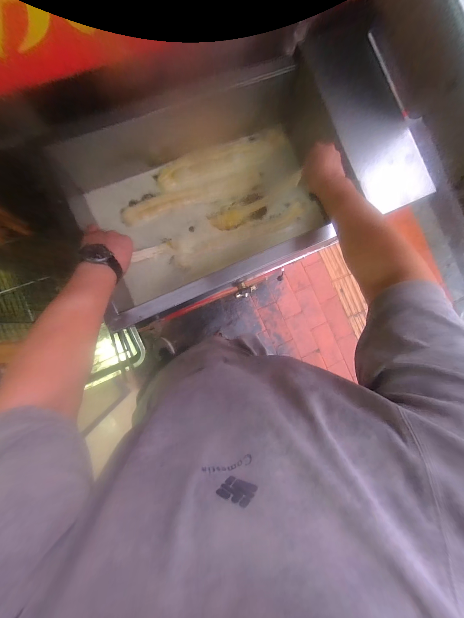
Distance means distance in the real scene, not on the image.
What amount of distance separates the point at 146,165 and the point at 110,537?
71.7 centimetres

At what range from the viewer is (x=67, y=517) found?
19.8 cm

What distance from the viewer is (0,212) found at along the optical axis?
583 millimetres

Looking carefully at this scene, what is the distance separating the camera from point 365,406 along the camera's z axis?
23.4 cm

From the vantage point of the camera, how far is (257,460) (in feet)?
0.747

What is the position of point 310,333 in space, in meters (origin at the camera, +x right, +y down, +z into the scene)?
(0.583, 0.180, 1.748)

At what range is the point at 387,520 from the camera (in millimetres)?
162

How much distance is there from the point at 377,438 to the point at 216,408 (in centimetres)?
18.4

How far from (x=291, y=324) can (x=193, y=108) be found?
1.425m

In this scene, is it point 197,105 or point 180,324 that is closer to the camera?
point 197,105

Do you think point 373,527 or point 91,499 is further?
point 91,499

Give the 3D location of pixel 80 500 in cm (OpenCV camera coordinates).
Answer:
(-13.7, 17.3, 21.3)

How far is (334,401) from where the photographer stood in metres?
0.252

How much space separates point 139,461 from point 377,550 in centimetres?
21.5

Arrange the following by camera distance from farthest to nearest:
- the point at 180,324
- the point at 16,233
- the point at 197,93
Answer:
the point at 180,324
the point at 16,233
the point at 197,93

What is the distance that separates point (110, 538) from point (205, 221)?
1.995 feet

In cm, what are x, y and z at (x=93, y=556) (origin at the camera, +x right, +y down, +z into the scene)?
(-10.3, 18.4, 17.5)

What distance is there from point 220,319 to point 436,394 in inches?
52.17

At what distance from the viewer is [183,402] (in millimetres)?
356

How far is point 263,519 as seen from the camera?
0.584 ft

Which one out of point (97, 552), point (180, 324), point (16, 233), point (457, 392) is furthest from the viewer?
point (180, 324)

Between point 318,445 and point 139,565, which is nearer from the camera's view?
point 139,565

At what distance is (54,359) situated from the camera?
0.302m
